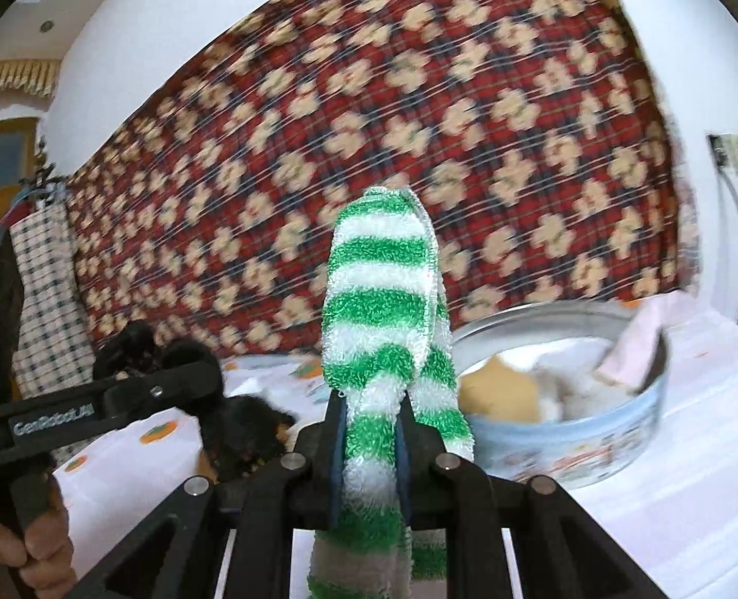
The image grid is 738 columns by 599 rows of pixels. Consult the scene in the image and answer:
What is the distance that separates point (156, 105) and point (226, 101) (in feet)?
0.809

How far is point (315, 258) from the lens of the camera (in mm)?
546

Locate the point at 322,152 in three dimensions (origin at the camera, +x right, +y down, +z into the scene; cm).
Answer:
(-7.7, -24.6, 48.5)

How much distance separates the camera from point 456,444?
10.2 cm

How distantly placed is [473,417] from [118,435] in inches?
26.15

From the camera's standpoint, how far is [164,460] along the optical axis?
0.350 metres

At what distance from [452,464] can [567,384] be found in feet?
0.785

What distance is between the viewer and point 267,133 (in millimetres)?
499

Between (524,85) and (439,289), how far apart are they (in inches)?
18.16

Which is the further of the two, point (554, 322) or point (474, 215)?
point (474, 215)

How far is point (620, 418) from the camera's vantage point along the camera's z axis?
15.1cm

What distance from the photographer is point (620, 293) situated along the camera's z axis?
436 mm

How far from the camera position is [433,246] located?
139mm

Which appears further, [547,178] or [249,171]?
[249,171]

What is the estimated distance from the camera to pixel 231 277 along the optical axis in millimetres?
604

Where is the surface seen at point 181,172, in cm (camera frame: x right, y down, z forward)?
(-42.1, -29.4, 58.5)

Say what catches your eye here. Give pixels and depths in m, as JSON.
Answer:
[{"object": "green-and-white striped fluffy sock", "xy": [383, 324], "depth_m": 0.122}, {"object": "round tin bowl", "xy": [620, 443], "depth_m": 0.154}]

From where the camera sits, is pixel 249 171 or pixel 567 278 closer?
pixel 567 278
